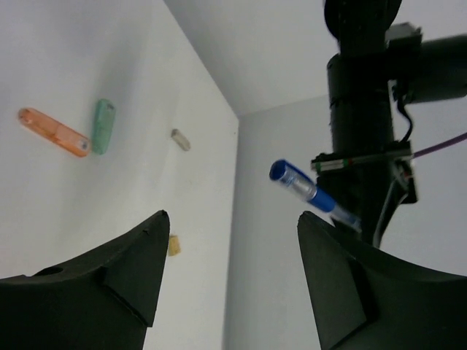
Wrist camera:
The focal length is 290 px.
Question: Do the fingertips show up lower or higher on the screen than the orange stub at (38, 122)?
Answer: lower

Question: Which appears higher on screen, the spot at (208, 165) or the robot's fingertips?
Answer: the spot at (208, 165)

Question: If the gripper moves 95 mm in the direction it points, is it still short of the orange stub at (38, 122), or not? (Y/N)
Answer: Y

